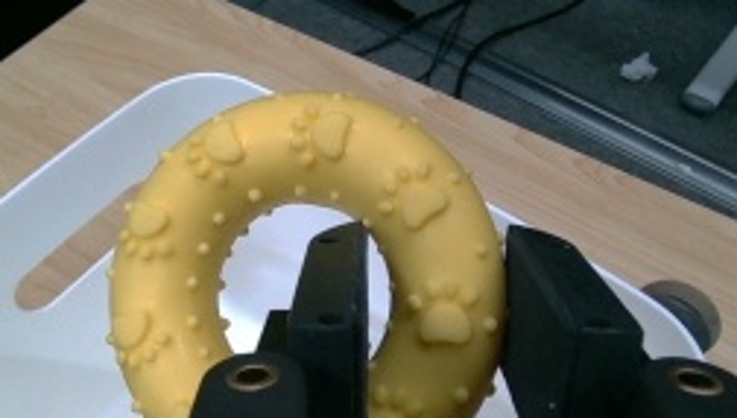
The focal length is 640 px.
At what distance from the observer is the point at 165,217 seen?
0.098 meters

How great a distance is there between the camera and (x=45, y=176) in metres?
0.263

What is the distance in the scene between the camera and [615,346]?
7.1 cm

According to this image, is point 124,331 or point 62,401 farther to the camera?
point 62,401

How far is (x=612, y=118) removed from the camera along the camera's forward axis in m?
1.261

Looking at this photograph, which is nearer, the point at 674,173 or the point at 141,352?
the point at 141,352

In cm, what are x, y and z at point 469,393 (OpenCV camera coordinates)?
(1.5, 2.7, 9.3)

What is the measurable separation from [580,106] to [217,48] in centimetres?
93.8

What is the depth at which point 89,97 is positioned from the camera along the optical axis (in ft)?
1.663

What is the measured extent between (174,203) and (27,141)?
0.448m

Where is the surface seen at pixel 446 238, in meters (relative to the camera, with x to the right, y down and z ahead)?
(0.011, 0.004, 0.094)

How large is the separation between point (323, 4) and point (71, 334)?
1372mm

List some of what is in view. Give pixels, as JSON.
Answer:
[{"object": "yellow rubber ring", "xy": [437, 264]}]

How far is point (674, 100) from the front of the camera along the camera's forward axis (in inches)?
51.29

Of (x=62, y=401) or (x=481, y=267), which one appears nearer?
(x=481, y=267)

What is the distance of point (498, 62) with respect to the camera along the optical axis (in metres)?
1.373

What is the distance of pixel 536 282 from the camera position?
0.277 feet

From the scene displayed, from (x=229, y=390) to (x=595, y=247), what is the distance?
35.8 cm
